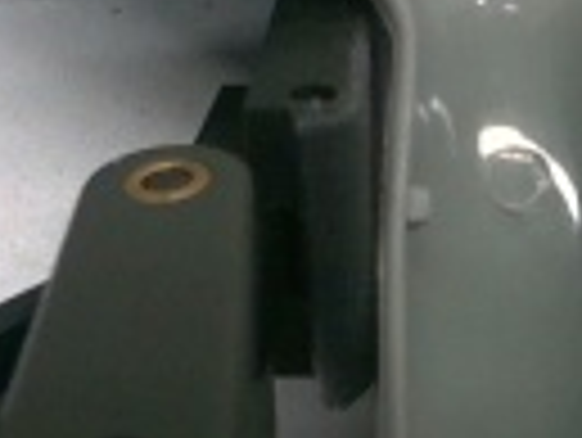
Distance, the spot at (272, 101) to the dustpan at (570, 331)? No need to be exact. around 0.03 metres
Find the distance between the spot at (304, 11) and the camera. No need to be exact. around 0.09 metres
Is it the spot at (38, 200) or the dustpan at (570, 331) that's farther from the camera? the spot at (38, 200)
Guess how far the spot at (272, 101) is from the lens. No need to be exact. around 0.08 metres
For this image, determine the depth of the spot at (60, 300). No need to be exact. around 0.06 metres
